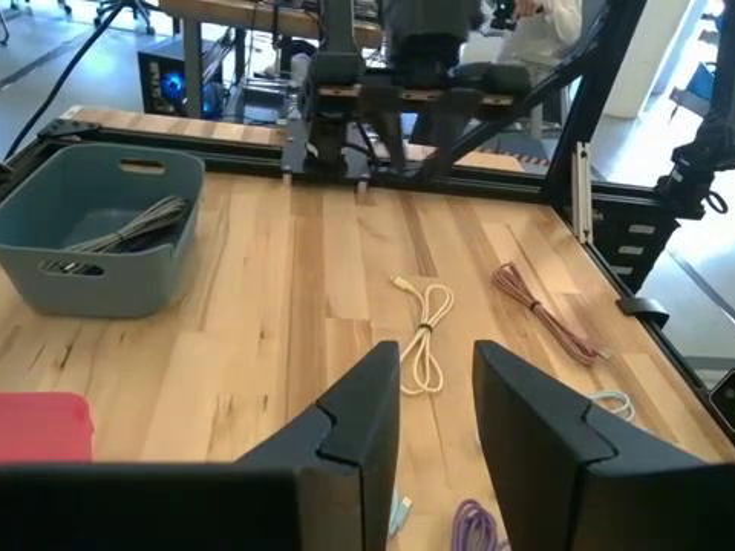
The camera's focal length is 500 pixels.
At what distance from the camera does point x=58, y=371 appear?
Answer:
0.399m
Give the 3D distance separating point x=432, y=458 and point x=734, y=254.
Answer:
2.922m
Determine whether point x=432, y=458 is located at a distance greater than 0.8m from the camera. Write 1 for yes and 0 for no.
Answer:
0
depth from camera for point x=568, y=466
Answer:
0.060m
